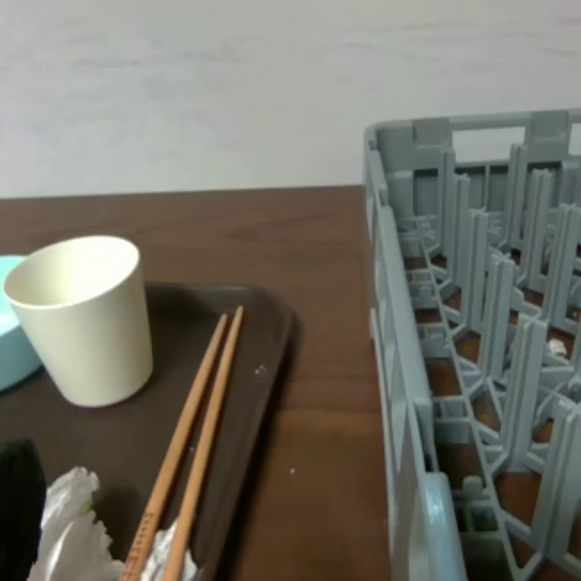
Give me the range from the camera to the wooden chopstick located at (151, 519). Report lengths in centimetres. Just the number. 27.2
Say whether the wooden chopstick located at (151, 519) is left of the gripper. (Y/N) Y
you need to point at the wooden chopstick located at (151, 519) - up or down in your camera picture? down
